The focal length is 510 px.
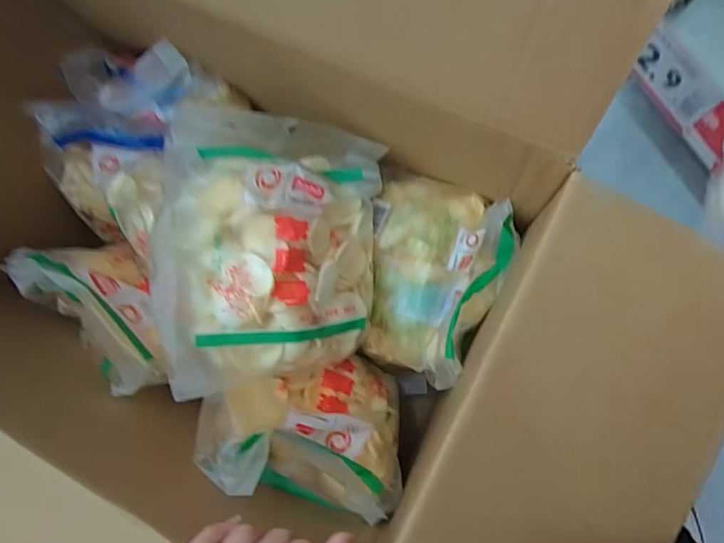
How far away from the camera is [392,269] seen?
481mm

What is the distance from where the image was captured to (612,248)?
28.5 centimetres

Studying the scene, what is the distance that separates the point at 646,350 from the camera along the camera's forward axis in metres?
0.29

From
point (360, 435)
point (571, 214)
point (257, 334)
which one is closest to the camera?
point (571, 214)

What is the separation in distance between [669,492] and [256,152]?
38.2cm

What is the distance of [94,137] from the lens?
0.55 meters

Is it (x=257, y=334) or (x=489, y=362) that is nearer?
(x=489, y=362)

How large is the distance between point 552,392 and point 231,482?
9.85 inches

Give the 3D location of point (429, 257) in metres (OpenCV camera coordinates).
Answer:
(0.061, -0.012, 0.456)

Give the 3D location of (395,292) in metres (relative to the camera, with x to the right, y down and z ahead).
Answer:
(0.032, 0.020, 0.478)

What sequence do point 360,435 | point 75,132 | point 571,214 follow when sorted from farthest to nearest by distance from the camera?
1. point 75,132
2. point 360,435
3. point 571,214

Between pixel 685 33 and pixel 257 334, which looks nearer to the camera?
pixel 257 334

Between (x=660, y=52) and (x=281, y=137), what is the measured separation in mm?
391

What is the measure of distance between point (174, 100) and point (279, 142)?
0.17 m

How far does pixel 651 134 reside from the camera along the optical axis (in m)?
0.59

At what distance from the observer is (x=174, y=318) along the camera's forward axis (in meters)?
0.40

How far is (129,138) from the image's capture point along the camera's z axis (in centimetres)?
55.3

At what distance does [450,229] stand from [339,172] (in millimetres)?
113

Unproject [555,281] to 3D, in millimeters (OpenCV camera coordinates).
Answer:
(110, 6, 286)

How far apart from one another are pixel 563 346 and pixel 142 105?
1.532 feet

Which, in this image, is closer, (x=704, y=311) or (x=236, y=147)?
(x=704, y=311)

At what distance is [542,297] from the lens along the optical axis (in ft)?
0.94

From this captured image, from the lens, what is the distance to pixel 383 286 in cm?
48.6
